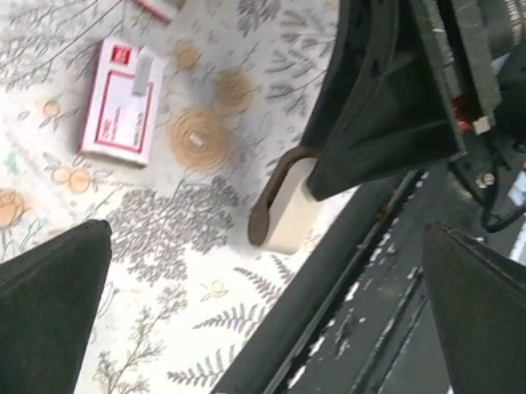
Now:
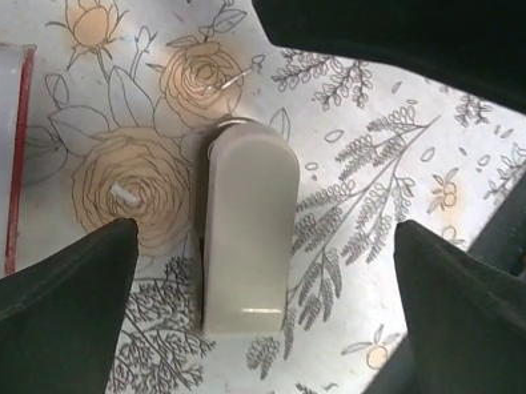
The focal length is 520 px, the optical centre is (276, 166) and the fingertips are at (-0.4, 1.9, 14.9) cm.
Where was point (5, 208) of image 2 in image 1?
[152, 130]
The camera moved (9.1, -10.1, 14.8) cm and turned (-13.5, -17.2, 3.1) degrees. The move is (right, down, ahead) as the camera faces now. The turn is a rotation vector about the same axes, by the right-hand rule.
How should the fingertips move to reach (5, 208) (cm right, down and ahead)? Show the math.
In image 1: (152, 130)
Lens distortion: small
With the camera's turn undone = (152, 130) rotated by (13.5, 17.2, -3.1) degrees = (304, 7)
Shift in x = 304 - 5 = 299 px
Pixels from centre = 304 - 276 = 28 px
Depth = (focal length * move right - pixels from centre * move ahead) / shift = (520 * 9.1 - 28 * 14.8) / 299 = (4732 - 414.4) / 299 = 4317.6 / 299 = 14.4 cm
Right of the camera = (x - centre x) * depth / focal length = (5 - 276) * 14.4 / 520 = -7.5 cm
Down from the camera = (y - centre y) * depth / focal length = (208 - 166) * 14.4 / 520 = 1.2 cm
Offset = (right, down, depth) - fingertips = (-7.5, 1.2, 14.4) - (-0.4, 1.9, 14.9) = (-7.1, -0.7, -0.5) cm
Would the fingertips close on that exact spot? no
